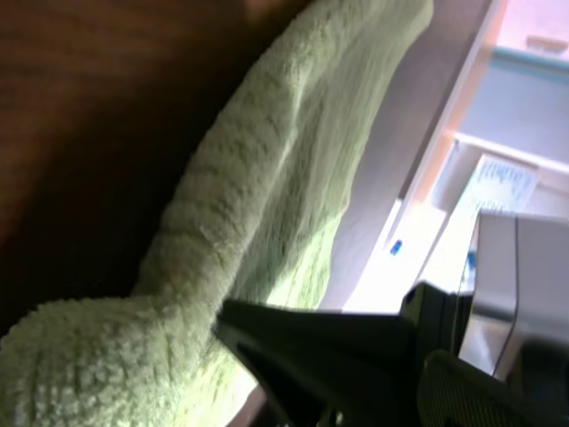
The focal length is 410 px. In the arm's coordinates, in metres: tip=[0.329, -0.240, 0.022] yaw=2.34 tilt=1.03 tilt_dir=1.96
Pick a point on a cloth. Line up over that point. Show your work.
Cloth: pixel (119, 380)
Spot straight below the gripper: (185, 345)
Gap right in the image ≈ -0.018 m
Gap up in the image ≈ 0.012 m, after correcting for the viewing angle (in raw pixels, the point is below the landing spot)
Image right, in the arm's axes = (cos(yaw), sin(yaw)) = (cos(2.34), sin(2.34)) = (-0.696, 0.718)
Image up, in the arm's axes = (-sin(yaw), cos(yaw)) = (-0.718, -0.696)
Move = gap right · image right + gap up · image up = -0.018 · (-0.696, 0.718) + 0.012 · (-0.718, -0.696) = (0.004, -0.021) m
New position = tip + move = (0.329, -0.240) + (0.004, -0.021) = (0.333, -0.261) m
Distance to move = √(0.004² + (-0.021)²) = 0.021 m
Lined up before the move (within 0.02 m)? 0.021 ≥ 0.02, so no
